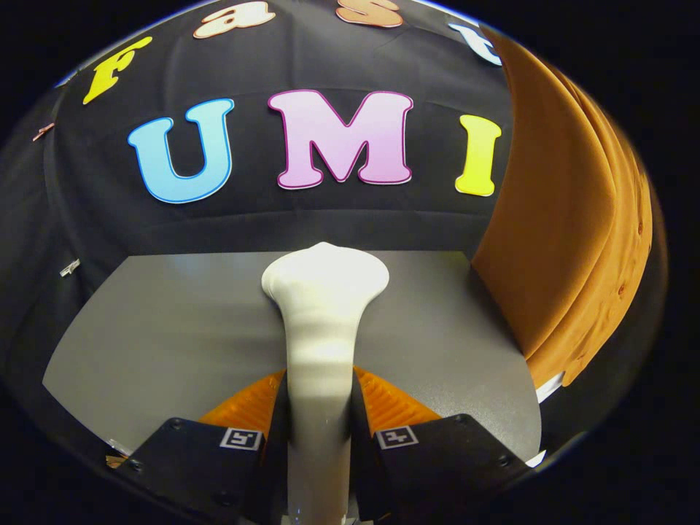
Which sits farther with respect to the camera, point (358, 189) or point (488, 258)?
point (358, 189)

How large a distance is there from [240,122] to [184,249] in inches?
19.20

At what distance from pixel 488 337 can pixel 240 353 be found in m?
0.229

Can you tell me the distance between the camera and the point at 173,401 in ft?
0.404

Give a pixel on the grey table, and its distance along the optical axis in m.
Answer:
(169, 328), 0.195 m

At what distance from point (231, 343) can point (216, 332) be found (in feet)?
0.080

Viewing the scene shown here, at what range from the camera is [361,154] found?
533 mm

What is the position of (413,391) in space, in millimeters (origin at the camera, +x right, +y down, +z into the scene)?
(51, 109, 151)

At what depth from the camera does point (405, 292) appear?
9.48 inches

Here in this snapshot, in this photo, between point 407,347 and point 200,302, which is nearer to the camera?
point 407,347

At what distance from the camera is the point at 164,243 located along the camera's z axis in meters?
0.618

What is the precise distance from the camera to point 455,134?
50.1 cm

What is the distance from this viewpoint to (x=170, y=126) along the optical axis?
0.392 m

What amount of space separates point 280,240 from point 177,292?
1.460 ft

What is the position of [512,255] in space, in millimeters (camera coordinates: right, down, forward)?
(146, -9, 178)

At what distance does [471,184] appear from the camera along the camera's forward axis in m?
0.588

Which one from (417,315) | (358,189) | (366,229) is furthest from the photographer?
(366,229)

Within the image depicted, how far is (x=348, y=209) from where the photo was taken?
63.0 cm
